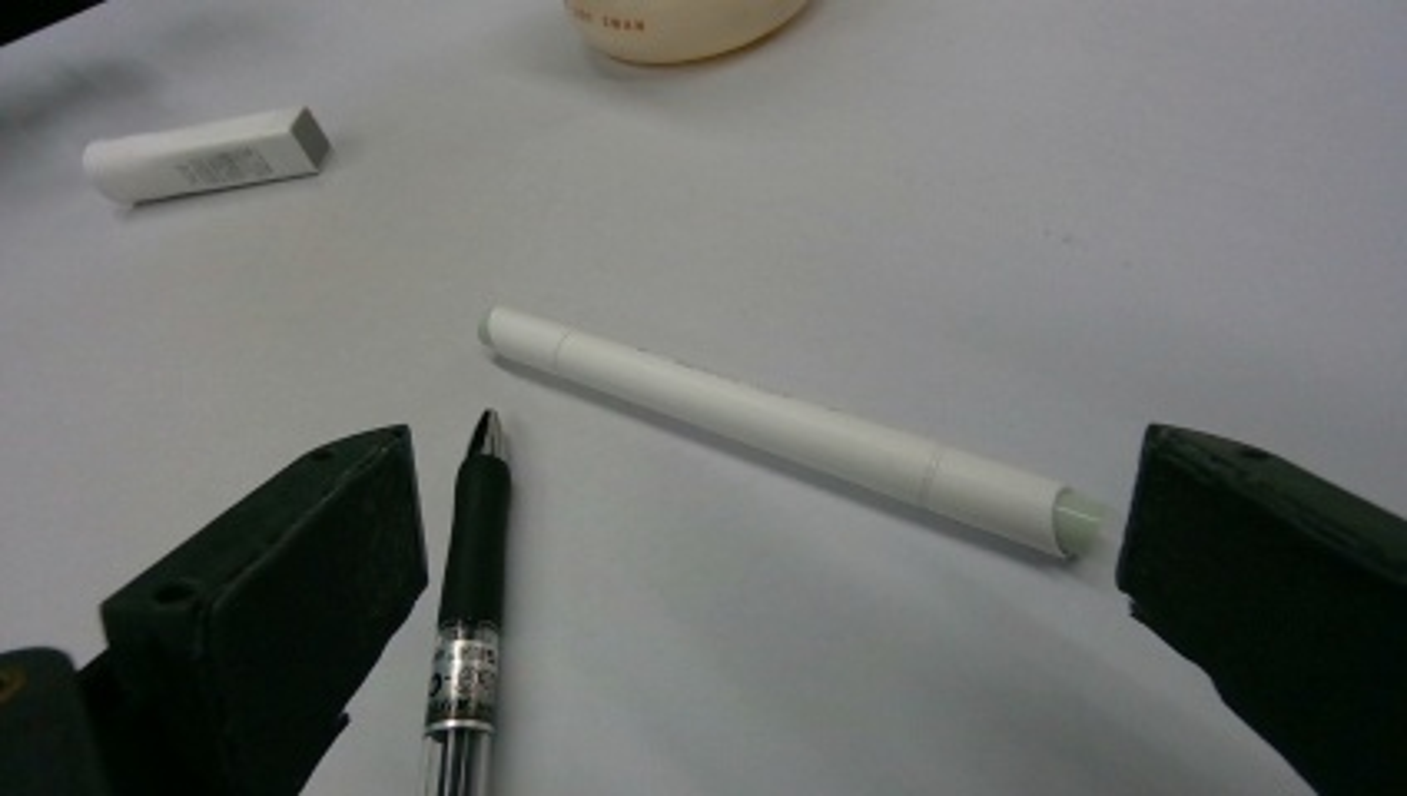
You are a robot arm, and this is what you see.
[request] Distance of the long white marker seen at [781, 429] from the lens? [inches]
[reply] 5.8 in
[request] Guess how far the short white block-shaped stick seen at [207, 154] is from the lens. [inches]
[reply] 10.5 in
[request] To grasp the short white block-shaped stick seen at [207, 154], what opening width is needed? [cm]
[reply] 2.5 cm
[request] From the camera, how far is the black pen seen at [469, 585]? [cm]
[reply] 13.8 cm
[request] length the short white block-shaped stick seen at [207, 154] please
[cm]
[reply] 9.1 cm
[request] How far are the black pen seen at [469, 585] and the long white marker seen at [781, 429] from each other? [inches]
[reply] 2.7 in
